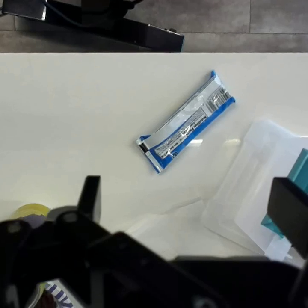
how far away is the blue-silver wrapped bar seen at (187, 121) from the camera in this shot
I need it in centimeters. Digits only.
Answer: 39.0
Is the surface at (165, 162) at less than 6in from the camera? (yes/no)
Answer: No
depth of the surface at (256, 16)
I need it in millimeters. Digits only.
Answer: 1287
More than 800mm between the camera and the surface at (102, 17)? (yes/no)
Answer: Yes
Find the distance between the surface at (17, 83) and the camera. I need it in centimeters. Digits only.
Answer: 35.4
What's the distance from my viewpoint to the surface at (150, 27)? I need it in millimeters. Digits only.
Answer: 1108
